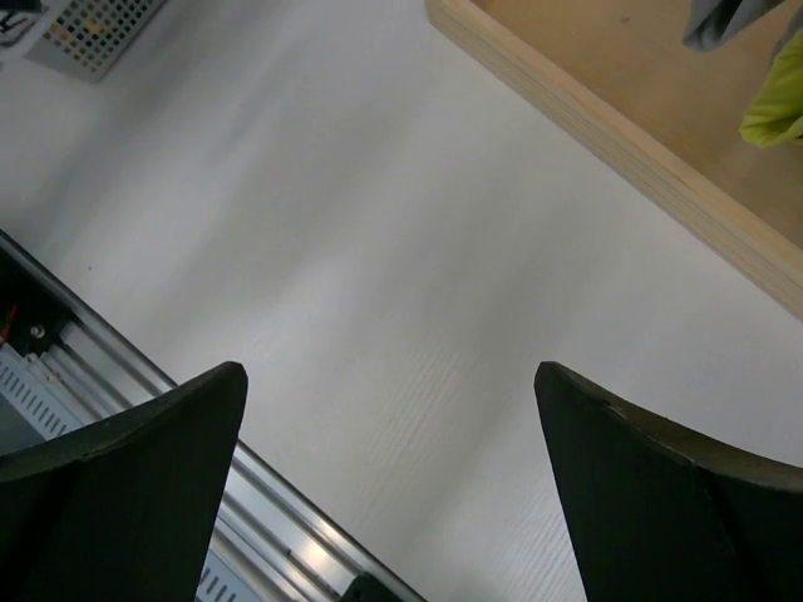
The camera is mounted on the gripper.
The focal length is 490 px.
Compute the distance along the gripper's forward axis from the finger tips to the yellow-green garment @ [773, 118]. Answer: 16.5 cm.
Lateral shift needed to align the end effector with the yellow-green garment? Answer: Right 20.5 cm.
